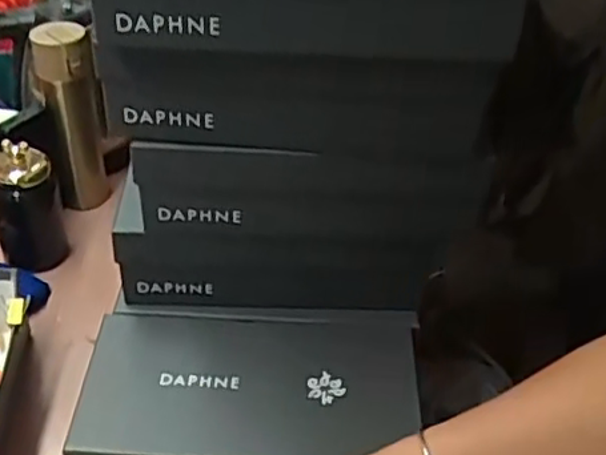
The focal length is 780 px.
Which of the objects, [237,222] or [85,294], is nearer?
[237,222]

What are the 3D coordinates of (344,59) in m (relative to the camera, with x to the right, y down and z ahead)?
(0.029, -0.120, 0.557)

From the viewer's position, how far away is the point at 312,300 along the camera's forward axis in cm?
74.2

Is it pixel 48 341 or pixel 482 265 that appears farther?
pixel 482 265

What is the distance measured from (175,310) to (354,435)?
0.213 meters

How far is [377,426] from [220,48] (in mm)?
338

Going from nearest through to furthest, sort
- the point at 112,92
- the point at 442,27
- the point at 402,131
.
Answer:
the point at 442,27 < the point at 112,92 < the point at 402,131

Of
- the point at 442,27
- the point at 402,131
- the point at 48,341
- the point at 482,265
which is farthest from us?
the point at 482,265

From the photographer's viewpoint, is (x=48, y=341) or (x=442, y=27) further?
(x=48, y=341)

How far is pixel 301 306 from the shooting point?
0.748 meters

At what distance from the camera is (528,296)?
1252 millimetres

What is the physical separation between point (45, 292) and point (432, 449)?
53.7 centimetres

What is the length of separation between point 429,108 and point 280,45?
151mm

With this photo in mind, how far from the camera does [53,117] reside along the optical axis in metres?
0.902

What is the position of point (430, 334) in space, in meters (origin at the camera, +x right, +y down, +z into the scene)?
(0.202, 0.169, 1.234)

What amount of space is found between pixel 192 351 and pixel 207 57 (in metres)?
0.281

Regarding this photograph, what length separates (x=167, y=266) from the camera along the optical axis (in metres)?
0.713

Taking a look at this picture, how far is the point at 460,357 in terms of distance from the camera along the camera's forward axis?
1.292 meters

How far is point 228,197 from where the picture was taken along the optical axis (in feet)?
2.154

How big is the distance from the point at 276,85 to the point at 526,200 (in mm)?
616

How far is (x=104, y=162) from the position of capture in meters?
1.021

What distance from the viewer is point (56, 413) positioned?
2.557ft

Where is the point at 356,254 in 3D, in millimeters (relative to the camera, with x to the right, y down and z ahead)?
(47, 24, 695)
